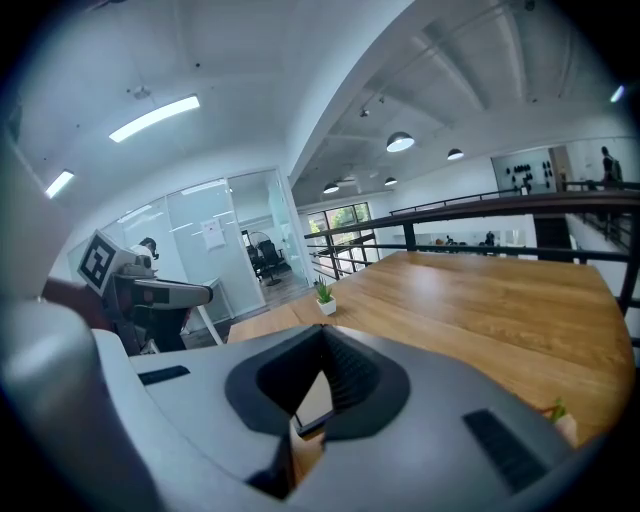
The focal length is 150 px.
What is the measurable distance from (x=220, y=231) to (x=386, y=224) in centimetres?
244.3

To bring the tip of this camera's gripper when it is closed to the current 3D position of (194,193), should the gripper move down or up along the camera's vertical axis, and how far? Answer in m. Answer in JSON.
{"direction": "up", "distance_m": 1.036}

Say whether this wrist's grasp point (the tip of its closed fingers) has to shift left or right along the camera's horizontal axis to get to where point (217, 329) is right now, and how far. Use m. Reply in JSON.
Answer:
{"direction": "left", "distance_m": 1.673}

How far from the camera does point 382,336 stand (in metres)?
0.315

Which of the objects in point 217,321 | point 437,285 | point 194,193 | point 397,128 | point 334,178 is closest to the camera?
point 437,285

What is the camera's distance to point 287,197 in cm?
258.5

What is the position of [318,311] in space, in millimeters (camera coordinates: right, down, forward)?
(-12, 207, 510)

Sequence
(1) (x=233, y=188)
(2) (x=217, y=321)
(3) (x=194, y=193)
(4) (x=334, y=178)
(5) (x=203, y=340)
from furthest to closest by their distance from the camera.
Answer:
(4) (x=334, y=178) → (1) (x=233, y=188) → (2) (x=217, y=321) → (3) (x=194, y=193) → (5) (x=203, y=340)

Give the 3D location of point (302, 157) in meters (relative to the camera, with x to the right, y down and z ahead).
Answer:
(-0.291, -1.421, 2.028)

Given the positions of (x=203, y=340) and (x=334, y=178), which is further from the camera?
(x=334, y=178)

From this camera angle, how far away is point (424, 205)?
4.860 m

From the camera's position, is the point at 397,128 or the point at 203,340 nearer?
the point at 203,340

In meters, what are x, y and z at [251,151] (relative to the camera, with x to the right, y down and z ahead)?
(-1.241, -1.781, 2.226)

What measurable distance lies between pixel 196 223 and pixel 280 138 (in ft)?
6.990

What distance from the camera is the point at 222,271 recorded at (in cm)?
223.6

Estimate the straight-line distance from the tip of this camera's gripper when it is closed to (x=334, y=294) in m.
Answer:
0.516

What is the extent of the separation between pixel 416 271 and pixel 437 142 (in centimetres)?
540.9

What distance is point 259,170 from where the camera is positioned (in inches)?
91.62

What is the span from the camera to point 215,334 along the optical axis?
1392mm

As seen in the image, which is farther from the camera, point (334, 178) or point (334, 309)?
point (334, 178)

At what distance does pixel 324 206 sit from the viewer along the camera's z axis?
5.389 meters

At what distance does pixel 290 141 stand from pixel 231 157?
1049mm

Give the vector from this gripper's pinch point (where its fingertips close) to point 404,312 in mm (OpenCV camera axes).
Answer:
(234, 112, 263)

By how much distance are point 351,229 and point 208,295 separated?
1467 millimetres

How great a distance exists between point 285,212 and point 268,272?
2028 mm

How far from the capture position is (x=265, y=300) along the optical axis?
9.077 feet

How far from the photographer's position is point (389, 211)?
640.5 centimetres
